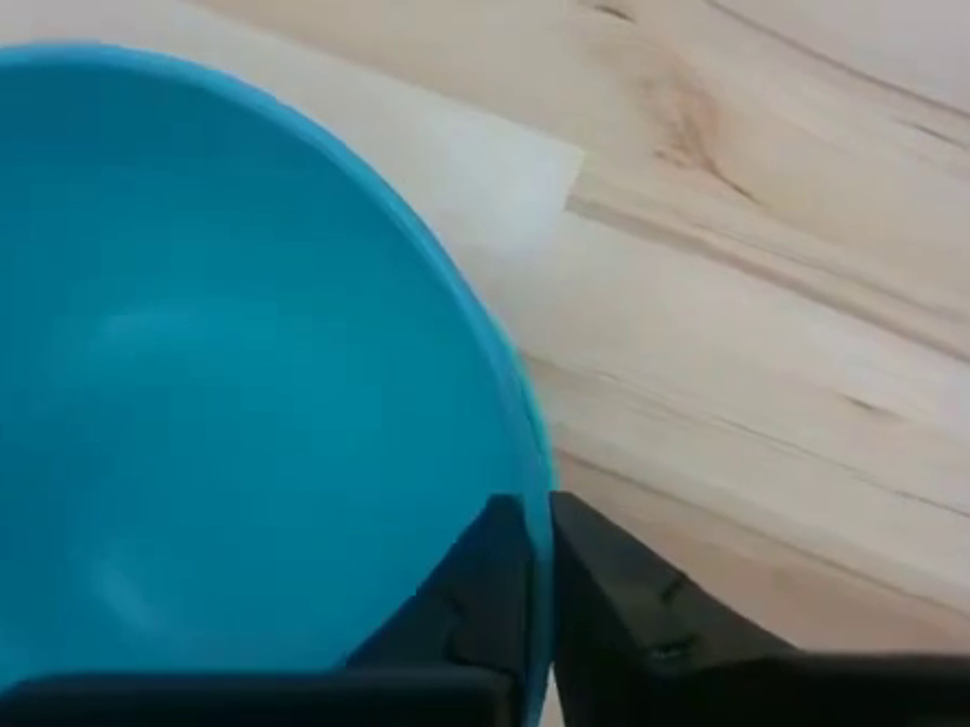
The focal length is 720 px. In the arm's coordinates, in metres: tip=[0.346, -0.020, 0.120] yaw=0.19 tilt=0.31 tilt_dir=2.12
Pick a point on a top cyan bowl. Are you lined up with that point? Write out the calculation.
Top cyan bowl: pixel (141, 419)
Spot straight below the gripper: (530, 425)
Error right in the image: about -0.089 m
Error up in the image: about 0.009 m
Image right, in the arm's axes = (cos(yaw), sin(yaw)) = (cos(0.19), sin(0.19)) = (0.982, 0.189)
Image up, in the arm's axes = (-sin(yaw), cos(yaw)) = (-0.189, 0.982)
Move = error right * image right + error up * image up = -0.089 * (0.982, 0.189) + 0.009 * (-0.189, 0.982) = (-0.089, -0.008) m
Target = tip + move = (0.346, -0.020) + (-0.089, -0.008) = (0.257, -0.028) m
Length of the move = sqrt((-0.089)^2 + (-0.008)^2) = 0.089 m
Lined up (within 0.02 m)? 0.089 >= 0.02, so no
